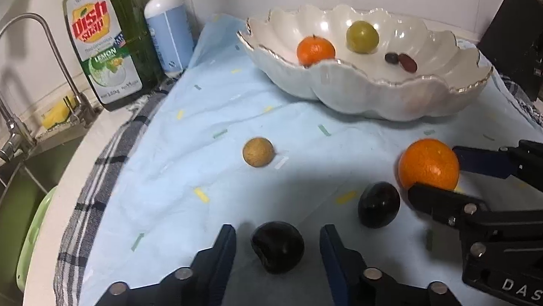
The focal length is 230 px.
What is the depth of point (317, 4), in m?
0.308
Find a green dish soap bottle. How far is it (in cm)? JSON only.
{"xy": [105, 35], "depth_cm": 19.8}
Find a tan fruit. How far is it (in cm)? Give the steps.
Pixel: (258, 151)
Opposite edges: (249, 139), (267, 165)
Size in pixels = sqrt((267 - 249)^2 + (165 - 139)^2) = 32 px
Actual size: about 2.3 cm
Depth = focal length * actual size / size in pixels = 230 * 2.3 / 32 = 16.5 cm
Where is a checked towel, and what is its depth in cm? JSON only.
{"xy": [92, 186], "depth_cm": 17.6}
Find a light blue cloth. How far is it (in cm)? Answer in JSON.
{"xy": [190, 156], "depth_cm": 18.4}
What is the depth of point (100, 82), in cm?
24.1
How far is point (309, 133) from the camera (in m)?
0.191
